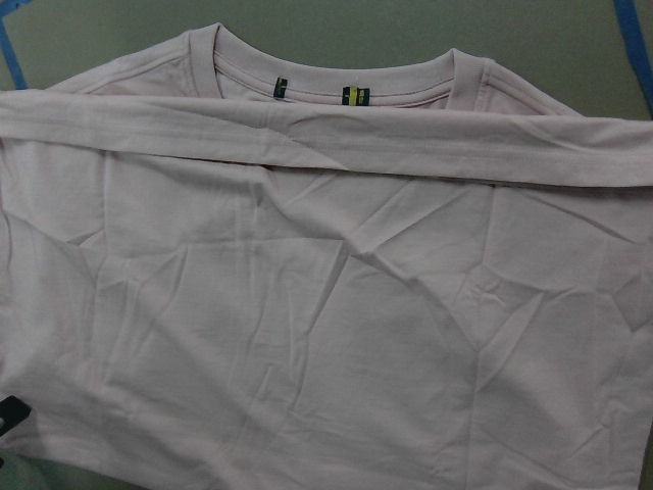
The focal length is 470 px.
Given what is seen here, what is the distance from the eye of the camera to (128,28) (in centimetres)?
32.2

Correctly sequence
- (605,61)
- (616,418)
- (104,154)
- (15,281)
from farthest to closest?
(15,281) → (104,154) → (616,418) → (605,61)

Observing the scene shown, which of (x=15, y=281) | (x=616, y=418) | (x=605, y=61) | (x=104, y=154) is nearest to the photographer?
(x=605, y=61)

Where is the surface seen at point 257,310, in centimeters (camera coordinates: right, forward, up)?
(-5.0, 33.6, -4.8)

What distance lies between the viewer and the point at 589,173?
0.913 feet

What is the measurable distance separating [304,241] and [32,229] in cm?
21.7

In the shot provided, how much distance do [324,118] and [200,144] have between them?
0.088 meters

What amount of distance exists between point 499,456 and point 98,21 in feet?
1.324

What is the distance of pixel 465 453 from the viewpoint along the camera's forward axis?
1.049ft

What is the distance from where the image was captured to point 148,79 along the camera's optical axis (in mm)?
324

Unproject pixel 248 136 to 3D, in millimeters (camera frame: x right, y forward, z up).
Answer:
(-53, 314, 71)

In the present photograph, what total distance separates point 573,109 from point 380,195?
0.124 metres

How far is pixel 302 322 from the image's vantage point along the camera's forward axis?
1.086 ft

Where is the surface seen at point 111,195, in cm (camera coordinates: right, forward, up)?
(-15.8, 34.6, 3.5)

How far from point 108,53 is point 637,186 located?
0.352m

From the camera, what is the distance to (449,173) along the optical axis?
29.5cm

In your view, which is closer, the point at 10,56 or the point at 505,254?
the point at 505,254

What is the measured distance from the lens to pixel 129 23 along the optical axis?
32.1 centimetres

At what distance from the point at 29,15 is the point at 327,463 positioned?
38.9 centimetres

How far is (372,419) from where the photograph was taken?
1.087 feet

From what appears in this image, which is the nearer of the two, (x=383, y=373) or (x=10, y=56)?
(x=383, y=373)

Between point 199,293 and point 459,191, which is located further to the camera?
point 199,293

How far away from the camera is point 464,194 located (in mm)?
296
